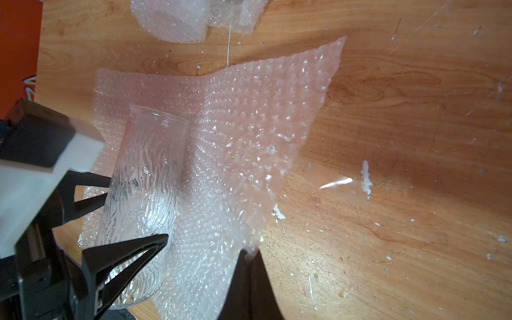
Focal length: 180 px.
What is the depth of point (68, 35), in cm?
38.6
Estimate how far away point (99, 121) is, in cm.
33.2
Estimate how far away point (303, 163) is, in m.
0.185
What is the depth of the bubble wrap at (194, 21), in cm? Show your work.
Physical size ≈ 13.9 cm
Edges: (138, 21), (257, 21)
Size in the image = 257 − 138 = 119 px
Depth = focal length × physical size / size in the image = 180 × 13.9 / 119 = 21.0 cm
